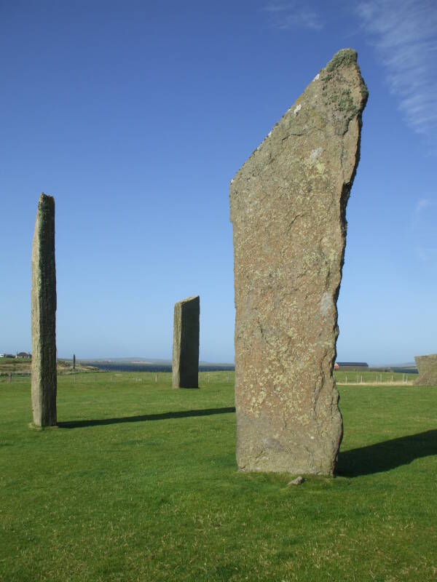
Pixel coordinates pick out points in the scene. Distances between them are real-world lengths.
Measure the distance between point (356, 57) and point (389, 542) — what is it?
22.6 feet

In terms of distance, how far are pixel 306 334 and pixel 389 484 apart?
8.22ft

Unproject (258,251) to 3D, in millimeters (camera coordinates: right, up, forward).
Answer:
(683, 670, 9039)

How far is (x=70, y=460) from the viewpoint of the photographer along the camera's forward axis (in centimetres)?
1088

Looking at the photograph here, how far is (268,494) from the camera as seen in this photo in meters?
7.59

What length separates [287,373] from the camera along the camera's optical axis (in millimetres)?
8516

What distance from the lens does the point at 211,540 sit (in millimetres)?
6176

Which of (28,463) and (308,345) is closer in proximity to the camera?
(308,345)

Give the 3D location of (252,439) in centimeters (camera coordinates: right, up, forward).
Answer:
(56, -244, 877)

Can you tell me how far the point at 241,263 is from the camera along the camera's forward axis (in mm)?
9266

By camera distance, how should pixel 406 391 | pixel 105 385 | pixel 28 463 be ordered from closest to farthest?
pixel 28 463 → pixel 406 391 → pixel 105 385

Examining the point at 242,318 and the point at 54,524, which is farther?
the point at 242,318

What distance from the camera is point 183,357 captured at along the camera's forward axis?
2706 cm

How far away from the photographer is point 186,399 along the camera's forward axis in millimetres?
21422

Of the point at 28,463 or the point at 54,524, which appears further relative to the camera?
the point at 28,463

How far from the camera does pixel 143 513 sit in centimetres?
719

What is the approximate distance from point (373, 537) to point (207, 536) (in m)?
1.89

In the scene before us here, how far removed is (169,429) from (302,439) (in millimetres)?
6440

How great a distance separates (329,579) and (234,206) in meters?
6.16

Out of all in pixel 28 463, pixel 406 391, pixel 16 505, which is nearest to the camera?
pixel 16 505

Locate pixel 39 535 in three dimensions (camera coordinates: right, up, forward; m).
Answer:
(-2.23, -3.06, 6.68)

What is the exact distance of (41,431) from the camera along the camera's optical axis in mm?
14328

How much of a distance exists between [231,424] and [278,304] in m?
6.82
